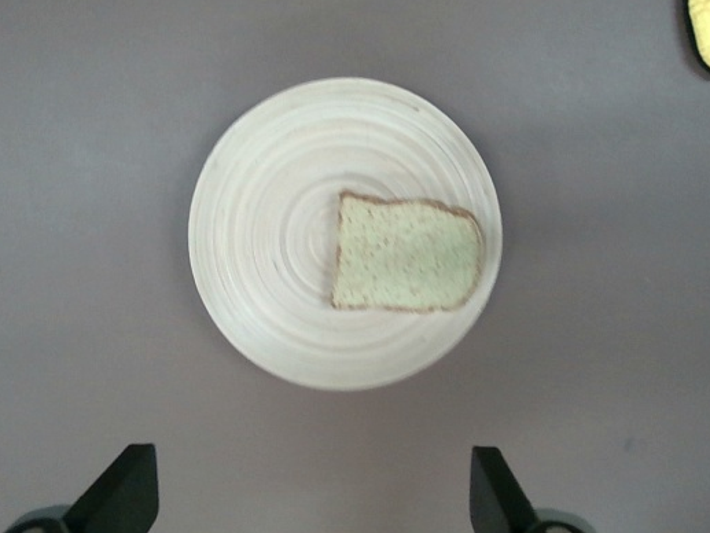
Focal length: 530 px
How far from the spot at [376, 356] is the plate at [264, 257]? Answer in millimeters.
About 155 mm
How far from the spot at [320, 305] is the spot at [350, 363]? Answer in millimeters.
About 68 mm
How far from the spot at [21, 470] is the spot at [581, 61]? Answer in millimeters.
About 738 mm
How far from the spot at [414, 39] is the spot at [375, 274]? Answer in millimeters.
About 232 mm
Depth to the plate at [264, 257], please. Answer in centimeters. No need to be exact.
About 54 cm
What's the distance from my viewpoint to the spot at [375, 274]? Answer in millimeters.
About 532 mm
